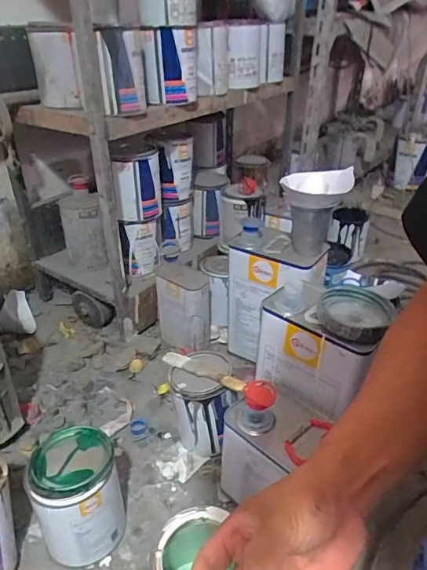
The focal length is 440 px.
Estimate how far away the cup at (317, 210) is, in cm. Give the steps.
Opposite edges: (314, 171), (314, 256)
Physical span ≈ 14.1 cm
Span in pixels = 256 − 171 = 85 px
Depth = focal length × physical span / span in pixels = 440 × 14.1 / 85 = 73.0 cm
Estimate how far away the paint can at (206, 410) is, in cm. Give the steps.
Opposite edges: (197, 352), (213, 456)
Physical span ≈ 17.0 cm
Span in pixels = √((213 − 197)² + (456 − 352)²) = 105 px
Depth = focal length × physical span / span in pixels = 440 × 17.0 / 105 = 71.2 cm
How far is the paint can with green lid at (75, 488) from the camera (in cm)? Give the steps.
Opposite edges: (74, 426), (74, 567)
Physical span ≈ 18.1 cm
Span in pixels = 567 − 426 = 141 px
Depth = focal length × physical span / span in pixels = 440 × 18.1 / 141 = 56.5 cm
